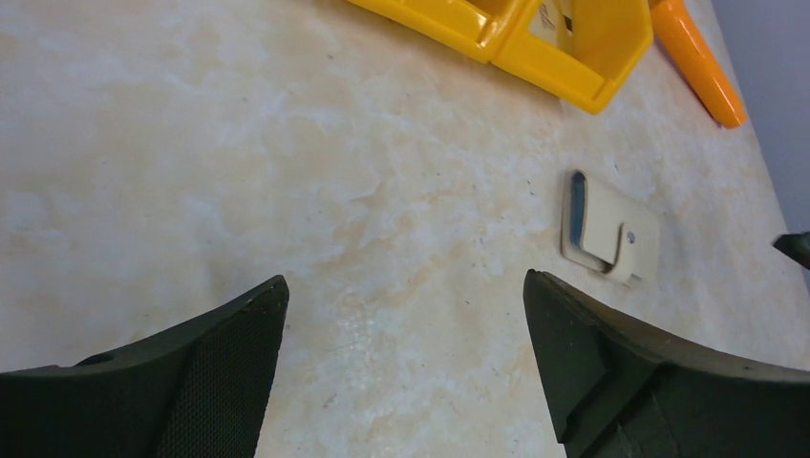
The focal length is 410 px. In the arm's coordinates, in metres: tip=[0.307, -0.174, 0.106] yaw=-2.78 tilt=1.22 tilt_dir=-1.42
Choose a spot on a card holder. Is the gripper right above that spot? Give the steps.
Card holder: at (611, 231)
Going straight down, the gripper lands at: (328, 306)
Error right in the picture ≈ 0.228 m
Error up in the picture ≈ 0.072 m
Picture right, in the arm's axes = (cos(yaw), sin(yaw)) = (cos(-2.78), sin(-2.78)) = (-0.935, -0.354)
Picture up, in the arm's axes = (-sin(yaw), cos(yaw)) = (0.354, -0.935)
Move = error right · picture right + error up · picture up = 0.228 · (-0.935, -0.354) + 0.072 · (0.354, -0.935) = (-0.188, -0.148) m
Goal = tip + move = (0.307, -0.174) + (-0.188, -0.148) = (0.119, -0.322) m
Length of the move = √((-0.188)² + (-0.148)²) = 0.239 m
Lined up (within 0.02 m)? 0.239 ≥ 0.02, so no
